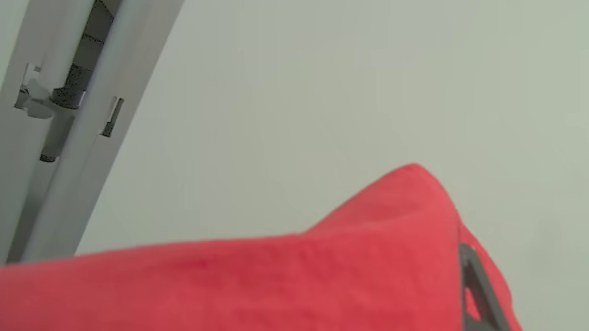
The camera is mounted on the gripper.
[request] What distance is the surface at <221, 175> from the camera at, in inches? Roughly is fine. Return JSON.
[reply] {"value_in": 20}
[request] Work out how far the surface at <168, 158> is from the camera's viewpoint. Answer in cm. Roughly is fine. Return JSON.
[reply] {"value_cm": 49}
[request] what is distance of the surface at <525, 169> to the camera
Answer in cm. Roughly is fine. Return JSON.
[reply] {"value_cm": 61}
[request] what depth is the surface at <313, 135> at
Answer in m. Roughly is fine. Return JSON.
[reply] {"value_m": 0.51}
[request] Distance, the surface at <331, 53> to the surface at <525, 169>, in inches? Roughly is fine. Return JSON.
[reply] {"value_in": 13}
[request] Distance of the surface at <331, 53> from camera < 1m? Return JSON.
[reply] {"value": true}
